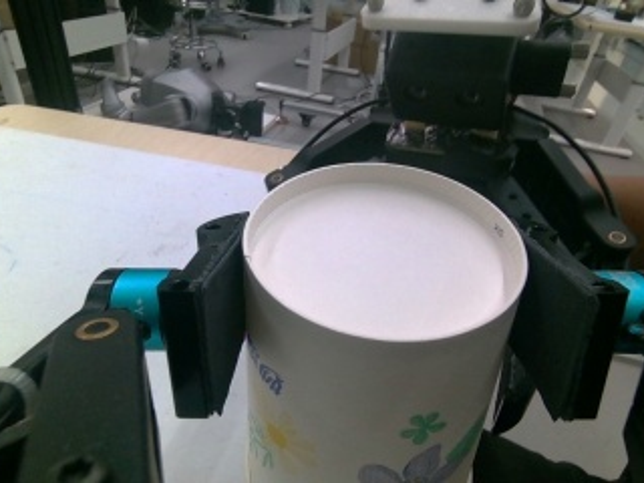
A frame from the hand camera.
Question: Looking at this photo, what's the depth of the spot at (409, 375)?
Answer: That's 70 mm.

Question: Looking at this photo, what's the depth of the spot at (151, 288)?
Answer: That's 81 mm.

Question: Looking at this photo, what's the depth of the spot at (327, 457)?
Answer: That's 79 mm.

